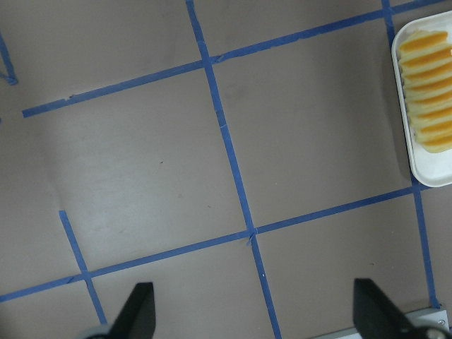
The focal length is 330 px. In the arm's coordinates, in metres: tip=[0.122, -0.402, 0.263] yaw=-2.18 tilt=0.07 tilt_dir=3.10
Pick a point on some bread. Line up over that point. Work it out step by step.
Bread: pixel (426, 52)
Where the gripper would land: (229, 177)
Offset right in the picture ≈ 0.233 m
Offset up in the picture ≈ 0.152 m
Picture right, in the arm's axes = (cos(yaw), sin(yaw)) = (cos(-2.18), sin(-2.18)) = (-0.572, -0.820)
Picture up, in the arm's axes = (-sin(yaw), cos(yaw)) = (0.820, -0.572)
Move = offset right × picture right + offset up × picture up = 0.233 × (-0.572, -0.820) + 0.152 × (0.820, -0.572) = (-0.009, -0.278) m
New position = tip + move = (0.122, -0.402) + (-0.009, -0.278) = (0.113, -0.680) m
Length of the move = √((-0.009)² + (-0.278)²) = 0.278 m
Lined up already (within 0.02 m)? 0.278 ≥ 0.02, so no
